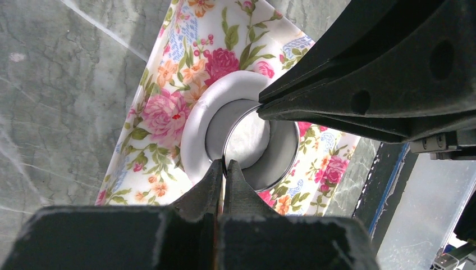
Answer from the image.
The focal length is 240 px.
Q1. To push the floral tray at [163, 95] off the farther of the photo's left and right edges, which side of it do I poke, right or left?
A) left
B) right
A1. A

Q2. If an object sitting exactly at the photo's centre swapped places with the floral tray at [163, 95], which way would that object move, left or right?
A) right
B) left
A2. B

